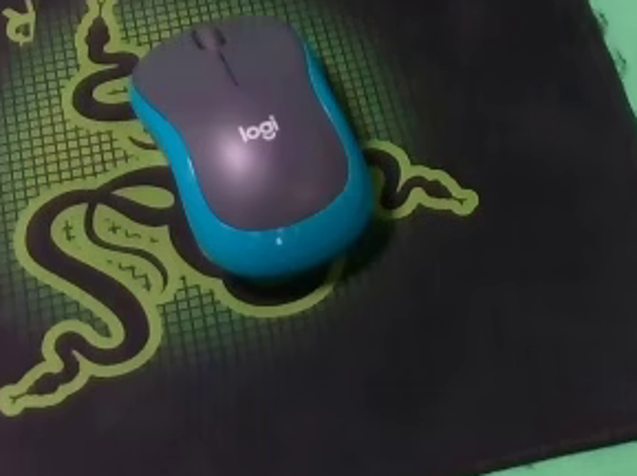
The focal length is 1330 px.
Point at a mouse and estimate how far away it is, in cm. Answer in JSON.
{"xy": [232, 98], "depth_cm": 37.3}
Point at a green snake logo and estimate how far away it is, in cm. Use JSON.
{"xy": [104, 236], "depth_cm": 39.1}
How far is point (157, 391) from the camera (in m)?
0.365
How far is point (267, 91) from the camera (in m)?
0.374
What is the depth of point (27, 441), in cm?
36.0
